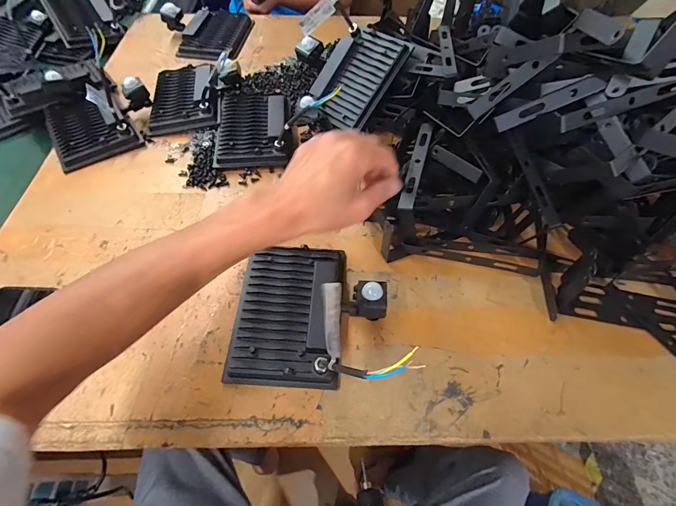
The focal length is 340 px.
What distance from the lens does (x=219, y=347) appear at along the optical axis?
39.8 cm

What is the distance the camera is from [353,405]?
14.45 inches

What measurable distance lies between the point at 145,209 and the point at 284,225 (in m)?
0.345

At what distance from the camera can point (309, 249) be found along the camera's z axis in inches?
17.69

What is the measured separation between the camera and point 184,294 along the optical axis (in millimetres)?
279

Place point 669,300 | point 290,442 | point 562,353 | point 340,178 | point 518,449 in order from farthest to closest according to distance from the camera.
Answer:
point 518,449
point 669,300
point 562,353
point 290,442
point 340,178

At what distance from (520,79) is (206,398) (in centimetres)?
52.7

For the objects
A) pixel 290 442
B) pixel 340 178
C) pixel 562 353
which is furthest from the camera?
pixel 562 353

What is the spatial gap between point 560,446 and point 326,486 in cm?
72.3

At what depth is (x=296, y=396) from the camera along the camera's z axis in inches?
14.65

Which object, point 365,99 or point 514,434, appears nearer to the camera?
point 514,434

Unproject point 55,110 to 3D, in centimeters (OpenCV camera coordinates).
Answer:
(-50.4, -25.5, 59.9)

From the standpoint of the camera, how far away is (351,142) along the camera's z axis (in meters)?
0.279

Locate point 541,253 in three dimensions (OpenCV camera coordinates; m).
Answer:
(0.266, 0.000, 0.439)

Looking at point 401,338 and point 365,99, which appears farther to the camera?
point 365,99

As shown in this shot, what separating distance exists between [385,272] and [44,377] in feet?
1.157

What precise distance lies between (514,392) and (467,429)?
70 millimetres

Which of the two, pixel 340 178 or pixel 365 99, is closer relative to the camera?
pixel 340 178

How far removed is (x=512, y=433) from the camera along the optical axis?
0.353 meters

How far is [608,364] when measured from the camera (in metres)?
0.392

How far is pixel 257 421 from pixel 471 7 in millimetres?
975

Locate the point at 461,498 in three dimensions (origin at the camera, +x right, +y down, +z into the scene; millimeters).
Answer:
(196, 391, 534)

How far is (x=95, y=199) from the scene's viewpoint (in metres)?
0.517
